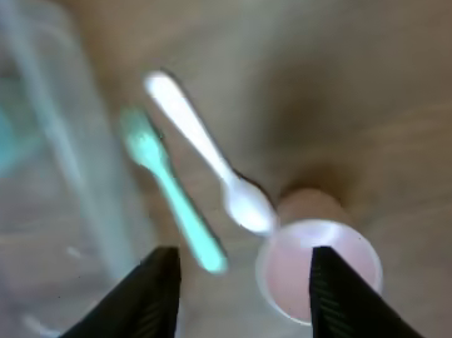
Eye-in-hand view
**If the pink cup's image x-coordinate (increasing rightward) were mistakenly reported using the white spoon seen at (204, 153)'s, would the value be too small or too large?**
too small

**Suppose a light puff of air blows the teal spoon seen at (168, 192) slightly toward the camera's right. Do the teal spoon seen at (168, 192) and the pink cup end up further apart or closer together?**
closer together

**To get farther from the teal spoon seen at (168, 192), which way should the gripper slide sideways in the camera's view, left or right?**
right

